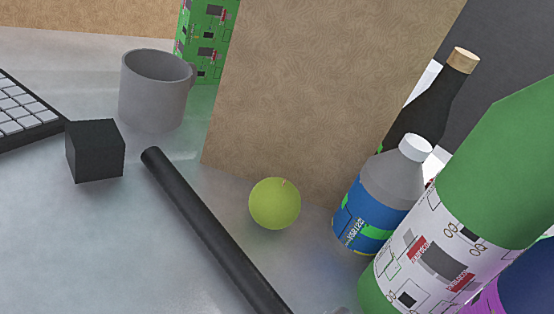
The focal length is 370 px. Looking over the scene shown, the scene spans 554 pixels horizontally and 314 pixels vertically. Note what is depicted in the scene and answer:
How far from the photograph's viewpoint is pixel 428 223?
302 millimetres

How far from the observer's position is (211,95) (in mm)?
602

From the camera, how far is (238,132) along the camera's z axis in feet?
1.42

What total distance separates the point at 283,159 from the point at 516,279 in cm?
27.2

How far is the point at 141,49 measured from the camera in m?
0.49

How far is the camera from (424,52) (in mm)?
344

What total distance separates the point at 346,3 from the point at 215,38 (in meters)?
0.29

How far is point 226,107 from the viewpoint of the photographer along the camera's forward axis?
0.42 m

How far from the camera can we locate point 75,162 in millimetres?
371

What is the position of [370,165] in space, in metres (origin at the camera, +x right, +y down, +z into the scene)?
(0.099, 0.008, 0.381)

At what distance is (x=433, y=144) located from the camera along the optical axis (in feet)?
1.44

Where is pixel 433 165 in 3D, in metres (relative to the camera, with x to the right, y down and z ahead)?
(0.287, 0.016, 0.658)

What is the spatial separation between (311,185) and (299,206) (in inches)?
2.37

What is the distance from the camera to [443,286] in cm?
30.6

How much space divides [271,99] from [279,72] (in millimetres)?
33

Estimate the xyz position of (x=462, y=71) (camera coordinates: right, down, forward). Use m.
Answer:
(0.205, -0.095, 0.391)

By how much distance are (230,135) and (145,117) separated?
118 millimetres
